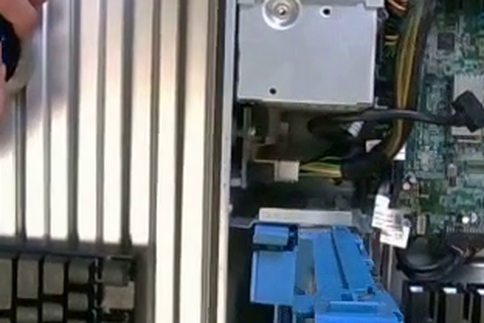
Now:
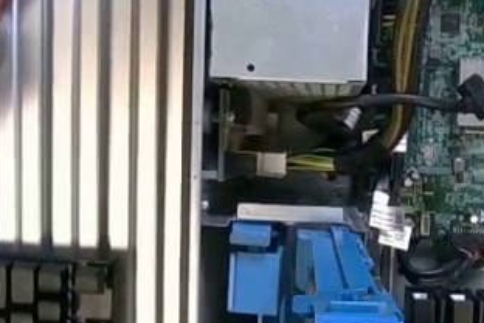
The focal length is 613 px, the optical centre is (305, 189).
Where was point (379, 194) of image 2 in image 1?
[380, 198]
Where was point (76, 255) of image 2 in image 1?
[100, 250]
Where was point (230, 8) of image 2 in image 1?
[255, 39]
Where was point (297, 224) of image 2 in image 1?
[308, 226]
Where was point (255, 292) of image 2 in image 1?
[273, 285]
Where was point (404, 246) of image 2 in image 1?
[402, 244]
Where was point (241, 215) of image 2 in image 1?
[262, 217]
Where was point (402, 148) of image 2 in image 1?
[402, 156]
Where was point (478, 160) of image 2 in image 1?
[469, 166]
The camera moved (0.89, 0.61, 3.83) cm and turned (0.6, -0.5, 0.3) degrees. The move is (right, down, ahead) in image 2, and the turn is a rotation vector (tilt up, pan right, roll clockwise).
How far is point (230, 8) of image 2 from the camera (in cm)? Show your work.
In image 1: (255, 39)
Lens distortion: small
Without the rotation = (255, 39) rotated by (-0.6, 0.5, -0.3) degrees = (260, 46)
Disparity in y = 46 - 8 = 38 px
Pixels from centre = 46 - 189 = -143 px
Depth = (focal length · move down - pixels from centre · move ahead) / disparity = (613 · 0.61 - (-143) · 3.83) / 38 = (373.93 - (-547.69)) / 38 = 921.62 / 38 = 24.3 cm
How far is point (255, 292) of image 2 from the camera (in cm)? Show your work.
In image 1: (273, 285)
Lens distortion: small
Without the rotation = (273, 285) rotated by (-0.6, 0.5, -0.3) degrees = (279, 292)
Disparity in x = 279 - 255 = 24 px
Pixels from centre = 279 - 305 = -26 px
Depth = (focal length · move right - pixels from centre · move ahead) / disparity = (613 · 0.89 - (-26) · 3.83) / 24 = (545.57 - (-99.58)) / 24 = 645.15 / 24 = 26.9 cm
